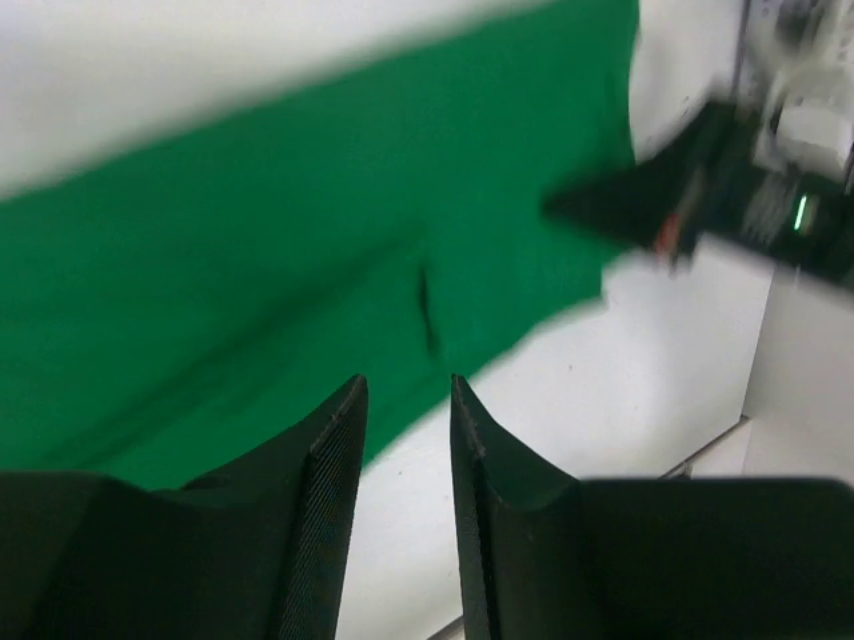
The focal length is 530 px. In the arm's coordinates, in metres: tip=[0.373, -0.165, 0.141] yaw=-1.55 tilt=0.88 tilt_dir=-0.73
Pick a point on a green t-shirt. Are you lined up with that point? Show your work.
Green t-shirt: pixel (348, 227)
Where the gripper would land if lowered straight down: (244, 301)
Offset right in the picture ~ 0.056 m
Offset up in the picture ~ 0.032 m
Picture right, in the arm's axes = (cos(yaw), sin(yaw)) = (cos(-1.55), sin(-1.55)) = (0.021, -1.000)
Picture up, in the arm's axes = (-sin(yaw), cos(yaw)) = (1.000, 0.021)
Move = offset right * picture right + offset up * picture up = 0.056 * (0.021, -1.000) + 0.032 * (1.000, 0.021) = (0.033, -0.055) m
New position = tip + move = (0.373, -0.165) + (0.033, -0.055) = (0.406, -0.220) m
Distance to move = sqrt(0.033**2 + (-0.055)**2) = 0.064 m
Lined up (within 0.02 m)? 0.064 >= 0.02, so no
